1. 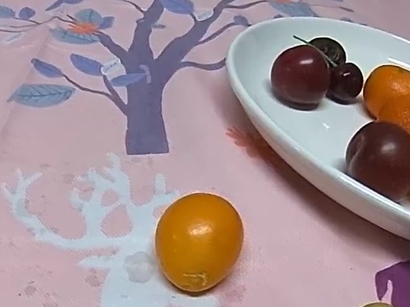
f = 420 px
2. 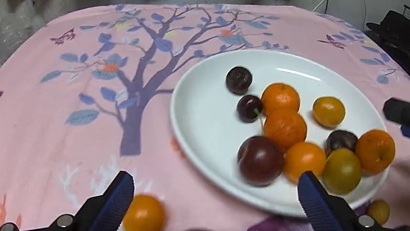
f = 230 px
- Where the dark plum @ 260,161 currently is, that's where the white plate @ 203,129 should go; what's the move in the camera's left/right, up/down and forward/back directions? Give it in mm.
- Right: 47 millimetres, down: 21 millimetres and back: 65 millimetres
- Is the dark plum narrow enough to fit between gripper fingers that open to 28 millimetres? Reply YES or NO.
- NO
